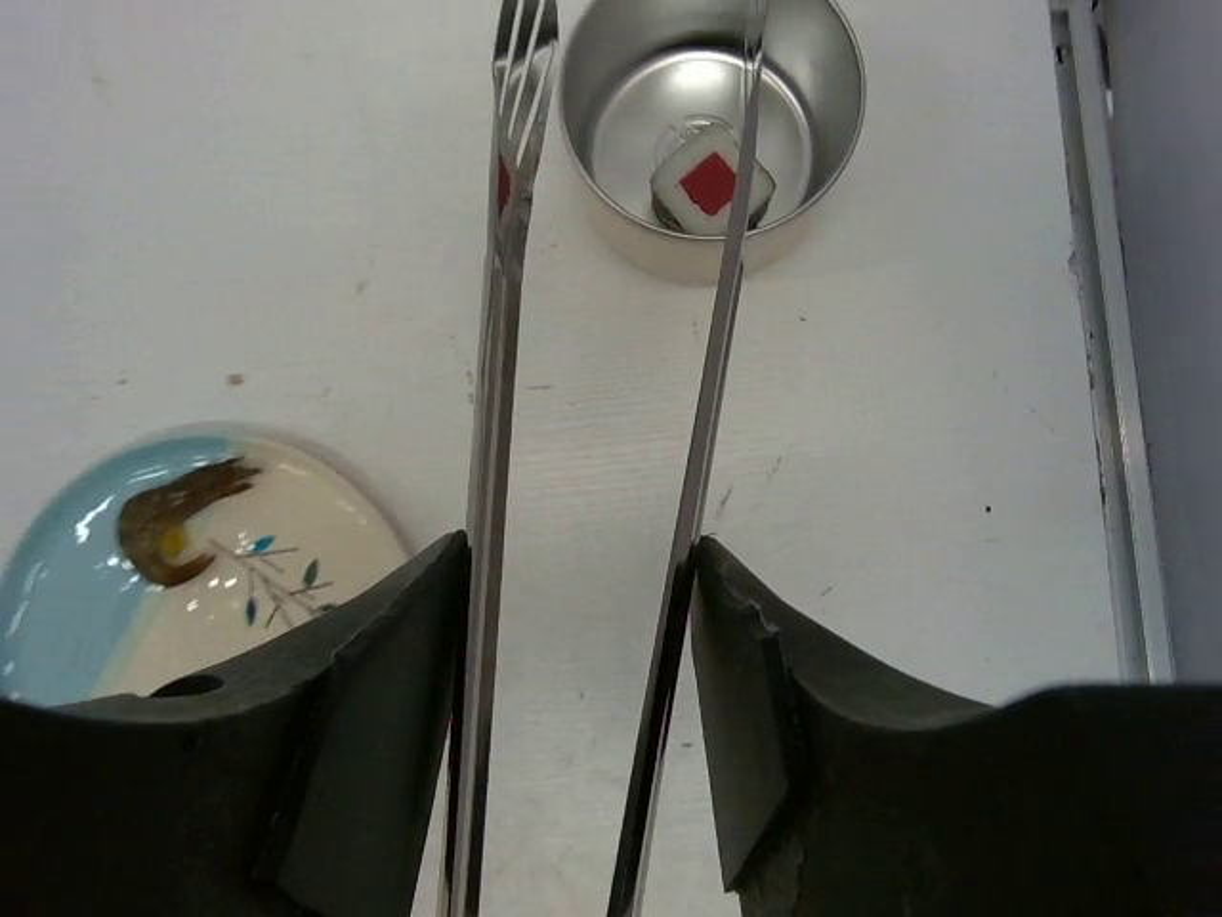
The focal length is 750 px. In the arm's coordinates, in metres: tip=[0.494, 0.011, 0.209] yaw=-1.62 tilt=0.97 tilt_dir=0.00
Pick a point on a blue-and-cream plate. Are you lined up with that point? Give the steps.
Blue-and-cream plate: at (298, 543)
Going straight down, the gripper lands at: (625, 542)
Error right in the image ≈ -0.147 m
Error up in the image ≈ -0.002 m
Image right, in the arm's axes = (cos(yaw), sin(yaw)) = (cos(-1.62), sin(-1.62)) = (-0.049, -0.999)
Image up, in the arm's axes = (-sin(yaw), cos(yaw)) = (0.999, -0.049)
Move = error right × image right + error up × image up = -0.147 × (-0.049, -0.999) + (-0.002) × (0.999, -0.049) = (0.005, 0.147) m
Goal = tip + move = (0.494, 0.011) + (0.005, 0.147) = (0.499, 0.158) m
Distance to move = √(0.005² + 0.147²) = 0.147 m
Lined up (within 0.02 m)? 0.147 ≥ 0.02, so no
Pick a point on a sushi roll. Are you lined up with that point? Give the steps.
Sushi roll: at (694, 180)
Going straight down, the gripper lands at: (625, 542)
Error right in the image ≈ 0.030 m
Error up in the image ≈ 0.151 m
Image right, in the arm's axes = (cos(yaw), sin(yaw)) = (cos(-1.62), sin(-1.62)) = (-0.049, -0.999)
Image up, in the arm's axes = (-sin(yaw), cos(yaw)) = (0.999, -0.049)
Move = error right × image right + error up × image up = 0.030 × (-0.049, -0.999) + 0.151 × (0.999, -0.049) = (0.149, -0.037) m
Goal = tip + move = (0.494, 0.011) + (0.149, -0.037) = (0.643, -0.026) m
Distance to move = √(0.149² + (-0.037)²) = 0.154 m
Lined up (within 0.02 m)? 0.154 ≥ 0.02, so no
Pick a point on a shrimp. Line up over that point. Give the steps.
Shrimp: at (155, 516)
Going straight down, the gripper lands at: (625, 542)
Error right in the image ≈ -0.212 m
Error up in the image ≈ 0.009 m
Image right, in the arm's axes = (cos(yaw), sin(yaw)) = (cos(-1.62), sin(-1.62)) = (-0.049, -0.999)
Image up, in the arm's axes = (-sin(yaw), cos(yaw)) = (0.999, -0.049)
Move = error right × image right + error up × image up = -0.212 × (-0.049, -0.999) + 0.009 × (0.999, -0.049) = (0.019, 0.211) m
Goal = tip + move = (0.494, 0.011) + (0.019, 0.211) = (0.513, 0.222) m
Distance to move = √(0.019² + 0.211²) = 0.212 m
Lined up before moving (within 0.02 m)? 0.212 ≥ 0.02, so no
